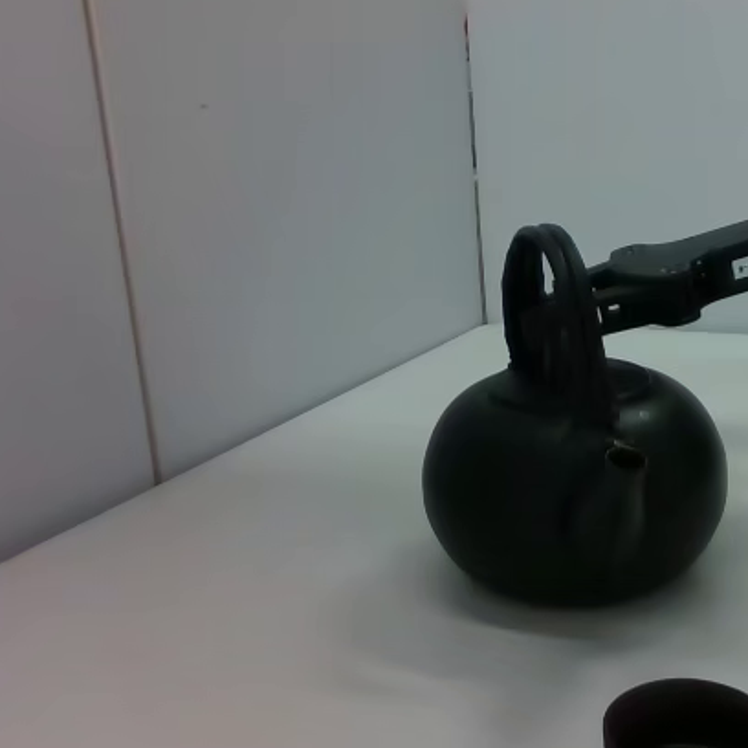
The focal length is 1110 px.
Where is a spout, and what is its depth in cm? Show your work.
Position in the image: (611, 512)
Endpoints: (586, 493), (642, 521)
Apparent size = sqrt((642 - 586)^2 + (521 - 493)^2) = 63 px
Actual size: about 2.5 cm
Distance from the camera = focal length * actual size / apparent size = 1110 * 2.5 / 63 = 44.0 cm
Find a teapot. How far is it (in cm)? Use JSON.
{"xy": [574, 473], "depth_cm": 42.4}
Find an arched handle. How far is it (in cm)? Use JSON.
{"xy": [554, 332], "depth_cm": 44.1}
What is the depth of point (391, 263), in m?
0.85
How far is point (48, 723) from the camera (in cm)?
41.1
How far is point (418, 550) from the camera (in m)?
0.53
